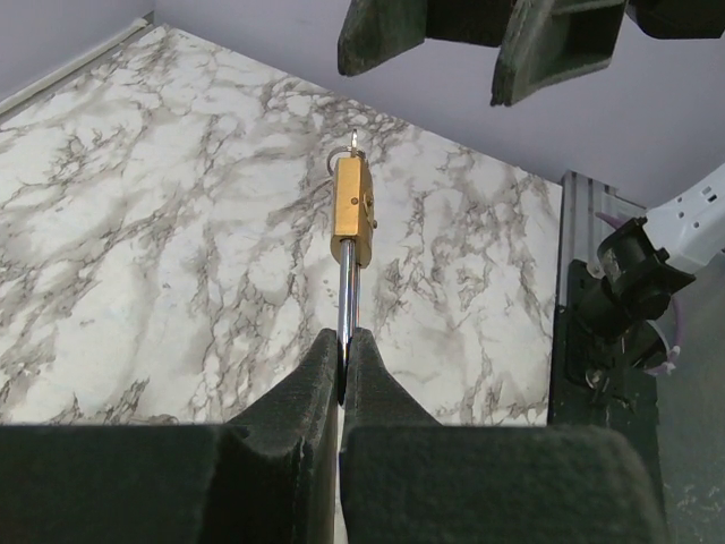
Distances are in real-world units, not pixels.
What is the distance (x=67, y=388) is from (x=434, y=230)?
0.44m

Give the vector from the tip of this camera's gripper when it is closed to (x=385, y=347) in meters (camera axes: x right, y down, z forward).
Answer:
(0.029, 0.059, 0.368)

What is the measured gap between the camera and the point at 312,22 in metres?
0.77

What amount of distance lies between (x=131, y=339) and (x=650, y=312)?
0.53 metres

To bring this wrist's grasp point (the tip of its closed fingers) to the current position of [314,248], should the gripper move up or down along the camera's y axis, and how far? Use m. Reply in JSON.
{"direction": "up", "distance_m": 0.048}

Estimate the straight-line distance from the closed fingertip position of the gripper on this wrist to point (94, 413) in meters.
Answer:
0.35

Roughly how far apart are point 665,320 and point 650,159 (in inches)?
10.55

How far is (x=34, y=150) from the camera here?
1.878 feet

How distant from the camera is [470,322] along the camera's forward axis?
1.857 ft

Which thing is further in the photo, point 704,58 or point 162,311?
point 704,58

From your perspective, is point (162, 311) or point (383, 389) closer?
point (383, 389)

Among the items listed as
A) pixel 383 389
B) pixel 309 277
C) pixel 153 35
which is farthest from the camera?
pixel 153 35

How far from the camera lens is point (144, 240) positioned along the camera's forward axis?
1.735 ft

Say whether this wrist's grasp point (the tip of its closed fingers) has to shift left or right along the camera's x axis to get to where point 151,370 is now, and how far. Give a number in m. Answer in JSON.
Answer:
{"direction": "left", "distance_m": 0.185}

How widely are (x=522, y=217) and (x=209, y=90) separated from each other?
0.49 meters

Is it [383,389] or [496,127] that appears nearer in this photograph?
[383,389]

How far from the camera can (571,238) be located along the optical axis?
27.74 inches

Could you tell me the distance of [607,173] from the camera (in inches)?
31.08

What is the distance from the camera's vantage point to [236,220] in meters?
0.58

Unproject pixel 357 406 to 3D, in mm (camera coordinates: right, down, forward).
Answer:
(-1, 24, 86)

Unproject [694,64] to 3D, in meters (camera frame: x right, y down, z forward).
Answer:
(0.443, -0.277, 0.643)

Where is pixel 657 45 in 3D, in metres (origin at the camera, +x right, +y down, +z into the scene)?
(0.392, -0.300, 0.642)

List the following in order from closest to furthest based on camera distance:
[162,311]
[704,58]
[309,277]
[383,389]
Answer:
[383,389] < [162,311] < [309,277] < [704,58]

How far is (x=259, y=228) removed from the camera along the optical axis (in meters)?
0.58

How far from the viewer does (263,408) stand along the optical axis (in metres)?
0.09

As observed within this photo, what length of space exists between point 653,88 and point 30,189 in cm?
80.1

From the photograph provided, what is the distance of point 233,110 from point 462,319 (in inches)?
17.20
